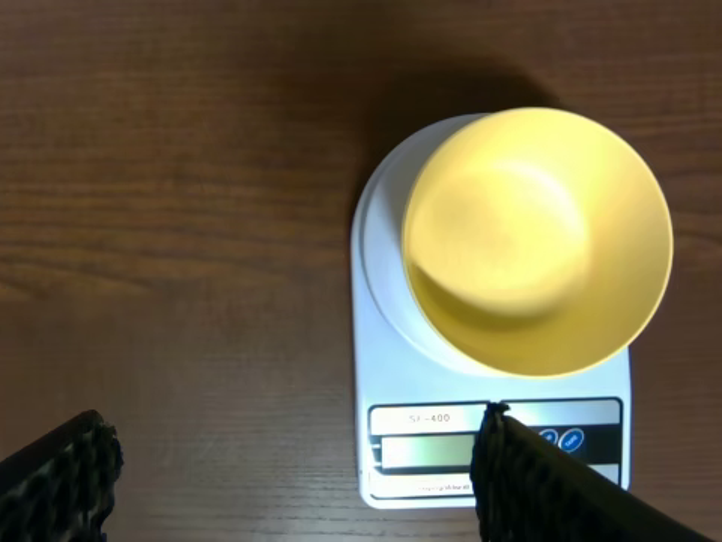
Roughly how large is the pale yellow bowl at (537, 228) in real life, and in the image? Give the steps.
Actual size: about 11.8 cm
Edges: (537, 109), (537, 375)
Apparent size = 375 - 109 = 266 px
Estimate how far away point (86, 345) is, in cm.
30.1
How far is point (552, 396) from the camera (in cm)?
26.9
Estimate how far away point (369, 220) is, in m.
0.26
